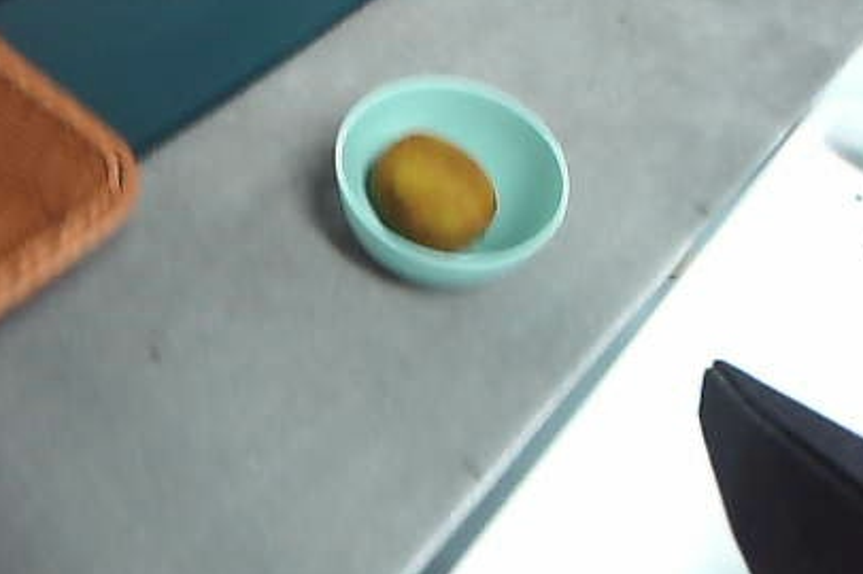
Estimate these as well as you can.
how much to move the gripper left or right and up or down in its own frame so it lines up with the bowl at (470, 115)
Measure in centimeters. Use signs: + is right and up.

[6.7, -9.3]

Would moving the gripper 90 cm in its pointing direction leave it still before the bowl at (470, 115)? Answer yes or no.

No

